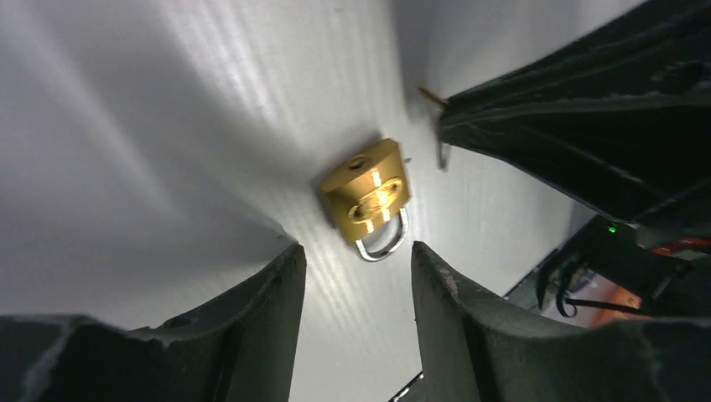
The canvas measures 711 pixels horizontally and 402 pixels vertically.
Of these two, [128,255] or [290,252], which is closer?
[128,255]

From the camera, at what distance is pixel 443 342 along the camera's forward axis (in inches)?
3.44

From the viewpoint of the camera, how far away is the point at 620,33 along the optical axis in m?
0.099

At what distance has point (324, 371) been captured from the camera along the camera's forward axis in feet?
0.671

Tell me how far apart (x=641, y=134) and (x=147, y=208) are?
0.487ft

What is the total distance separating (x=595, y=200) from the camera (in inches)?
5.15

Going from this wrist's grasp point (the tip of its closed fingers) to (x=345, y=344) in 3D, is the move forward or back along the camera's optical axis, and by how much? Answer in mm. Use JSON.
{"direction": "forward", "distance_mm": 55}

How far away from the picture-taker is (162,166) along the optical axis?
0.340 feet

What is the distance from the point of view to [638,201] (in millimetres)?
121

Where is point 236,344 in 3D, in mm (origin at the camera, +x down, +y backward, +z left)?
(26, -66, 23)

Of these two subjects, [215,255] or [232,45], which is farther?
[215,255]

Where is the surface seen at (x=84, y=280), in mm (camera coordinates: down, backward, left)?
(23, -105, 81)

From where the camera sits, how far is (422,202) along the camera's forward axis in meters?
0.187

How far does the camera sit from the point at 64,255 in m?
0.099

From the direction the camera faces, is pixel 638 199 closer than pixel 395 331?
Yes

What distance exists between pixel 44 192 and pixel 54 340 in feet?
0.256

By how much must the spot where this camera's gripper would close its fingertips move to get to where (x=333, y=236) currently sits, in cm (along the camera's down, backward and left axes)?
(-0.4, -1.0, 1.0)

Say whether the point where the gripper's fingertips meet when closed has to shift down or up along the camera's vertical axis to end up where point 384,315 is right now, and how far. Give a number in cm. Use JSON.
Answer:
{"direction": "down", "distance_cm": 4.9}

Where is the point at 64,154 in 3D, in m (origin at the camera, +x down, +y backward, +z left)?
(-0.012, -0.088, 0.073)

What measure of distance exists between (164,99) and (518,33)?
0.157 m

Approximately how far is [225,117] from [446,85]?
3.79 inches

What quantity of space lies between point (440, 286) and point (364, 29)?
0.087 meters

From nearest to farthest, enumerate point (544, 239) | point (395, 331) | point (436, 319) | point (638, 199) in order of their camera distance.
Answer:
point (436, 319) → point (638, 199) → point (395, 331) → point (544, 239)

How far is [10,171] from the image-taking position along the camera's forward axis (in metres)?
0.084

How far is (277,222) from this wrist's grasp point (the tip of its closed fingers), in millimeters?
34

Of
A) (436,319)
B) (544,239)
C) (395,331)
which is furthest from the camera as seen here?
(544,239)

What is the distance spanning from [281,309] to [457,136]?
92mm
